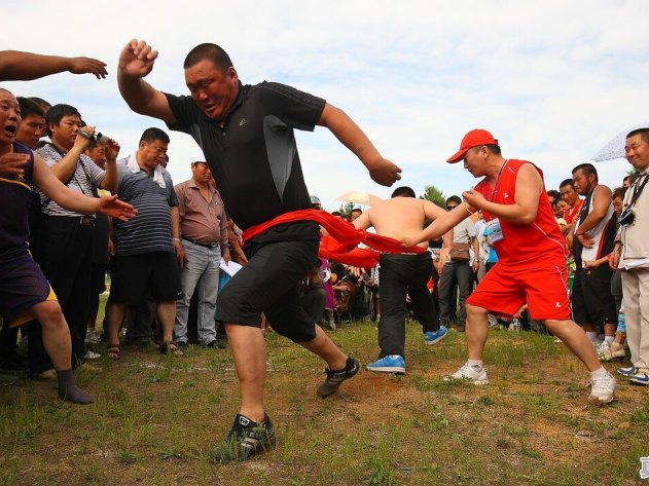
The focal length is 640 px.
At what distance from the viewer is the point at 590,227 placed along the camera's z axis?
755cm

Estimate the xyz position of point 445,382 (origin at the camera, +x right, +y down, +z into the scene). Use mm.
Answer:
(1050, 1211, 5522)

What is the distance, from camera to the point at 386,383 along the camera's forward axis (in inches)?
222

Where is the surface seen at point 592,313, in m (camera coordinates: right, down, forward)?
(3.29, 0.87, 7.82)

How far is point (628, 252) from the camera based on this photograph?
19.5ft

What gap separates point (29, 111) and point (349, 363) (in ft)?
11.1

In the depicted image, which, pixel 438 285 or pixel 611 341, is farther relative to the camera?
pixel 438 285

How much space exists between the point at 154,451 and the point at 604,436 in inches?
110

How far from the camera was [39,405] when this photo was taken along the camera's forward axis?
179 inches

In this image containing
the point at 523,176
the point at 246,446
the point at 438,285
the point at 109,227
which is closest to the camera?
the point at 246,446

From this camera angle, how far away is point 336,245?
5040 mm

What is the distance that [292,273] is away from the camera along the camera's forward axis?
3.95 meters

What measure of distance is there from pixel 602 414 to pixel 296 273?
252 cm

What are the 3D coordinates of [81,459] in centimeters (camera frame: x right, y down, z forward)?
(-132, 118, 345)

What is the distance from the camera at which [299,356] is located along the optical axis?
23.5 ft

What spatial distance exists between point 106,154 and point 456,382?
3.78 m

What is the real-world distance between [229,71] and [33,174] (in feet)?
5.72

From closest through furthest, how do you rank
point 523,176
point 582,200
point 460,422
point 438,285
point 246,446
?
point 246,446, point 460,422, point 523,176, point 582,200, point 438,285

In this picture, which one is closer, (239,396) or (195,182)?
(239,396)

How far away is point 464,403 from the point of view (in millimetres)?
4854

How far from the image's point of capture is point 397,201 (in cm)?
663

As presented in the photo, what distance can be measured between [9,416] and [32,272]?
39.8 inches
